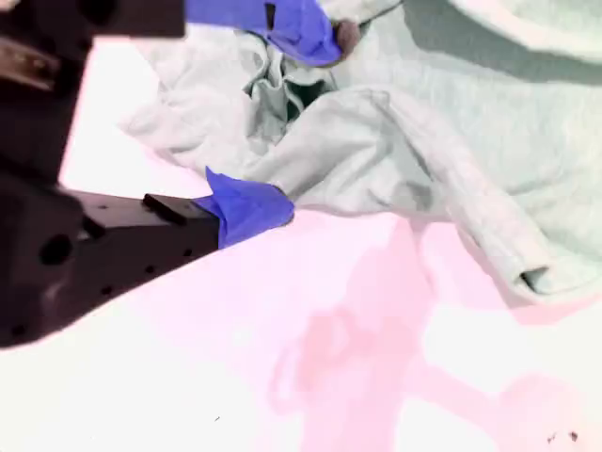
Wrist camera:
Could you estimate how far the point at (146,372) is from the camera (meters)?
0.272

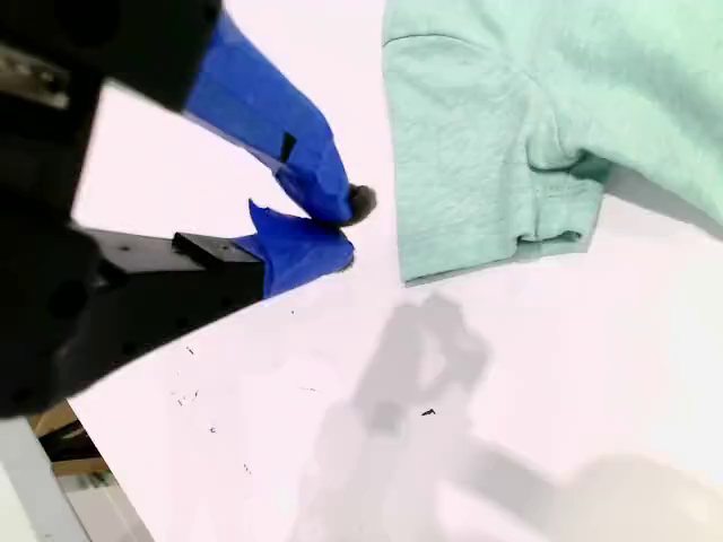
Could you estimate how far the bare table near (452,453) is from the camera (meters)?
0.147

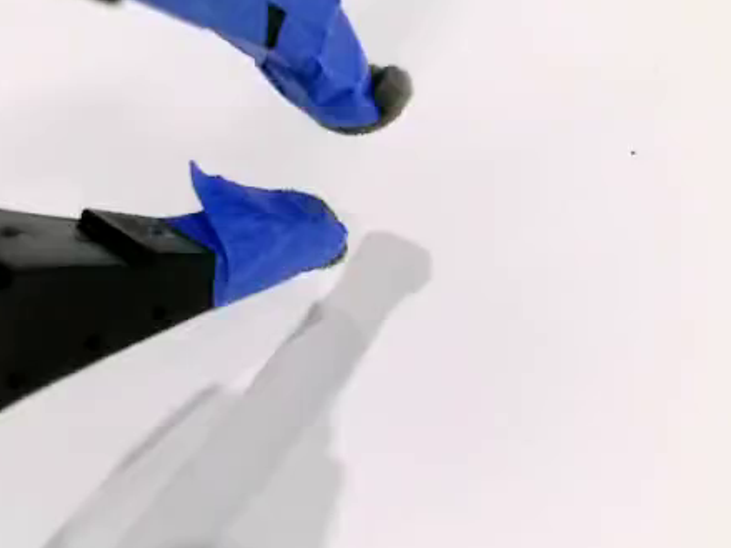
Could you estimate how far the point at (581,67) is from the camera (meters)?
0.148

